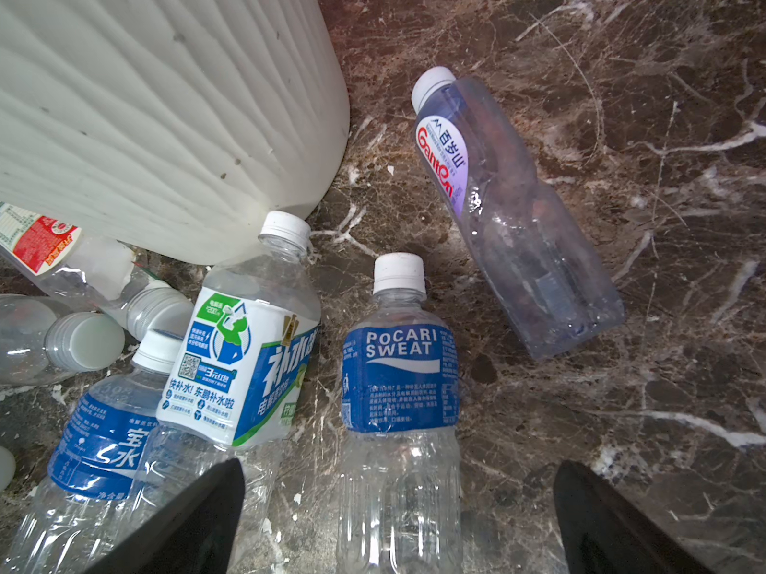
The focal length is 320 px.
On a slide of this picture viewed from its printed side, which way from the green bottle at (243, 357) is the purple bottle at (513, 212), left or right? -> Right
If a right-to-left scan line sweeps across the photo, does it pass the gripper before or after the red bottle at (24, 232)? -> Before
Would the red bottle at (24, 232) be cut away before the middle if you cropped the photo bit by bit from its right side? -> No
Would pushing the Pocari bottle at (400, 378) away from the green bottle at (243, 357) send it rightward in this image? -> Yes
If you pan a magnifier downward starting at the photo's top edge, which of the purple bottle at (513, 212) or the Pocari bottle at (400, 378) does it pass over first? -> The purple bottle
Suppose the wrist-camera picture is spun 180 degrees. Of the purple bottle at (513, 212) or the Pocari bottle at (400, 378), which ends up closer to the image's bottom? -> The purple bottle
